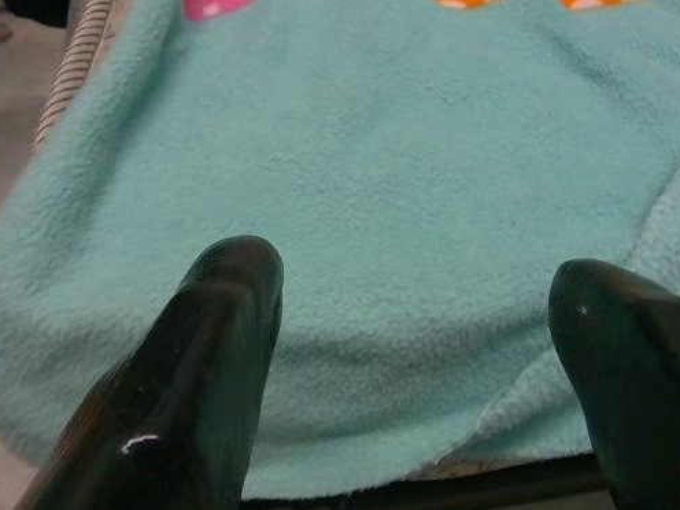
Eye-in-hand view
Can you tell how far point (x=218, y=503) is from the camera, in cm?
That's 7.2cm.
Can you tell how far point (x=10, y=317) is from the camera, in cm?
That's 17.5cm.
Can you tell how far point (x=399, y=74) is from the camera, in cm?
That's 23.9cm.
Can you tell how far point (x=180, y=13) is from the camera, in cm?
That's 25.5cm.
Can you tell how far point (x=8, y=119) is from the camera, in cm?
That's 82.4cm.
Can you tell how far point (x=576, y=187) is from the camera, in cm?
That's 20.7cm.
